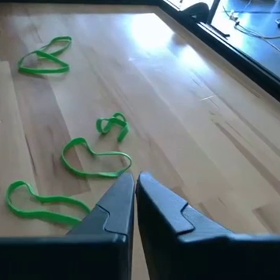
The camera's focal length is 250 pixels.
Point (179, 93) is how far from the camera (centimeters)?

Approx. 35.9 centimeters

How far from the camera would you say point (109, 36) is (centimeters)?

Approx. 44.6 centimeters

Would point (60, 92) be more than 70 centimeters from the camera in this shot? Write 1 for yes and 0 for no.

0

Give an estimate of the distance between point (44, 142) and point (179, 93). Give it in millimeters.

Approx. 201 millimeters

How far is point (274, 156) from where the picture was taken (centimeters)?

Approx. 30.6 centimeters

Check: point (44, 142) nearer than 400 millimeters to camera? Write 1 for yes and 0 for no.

1

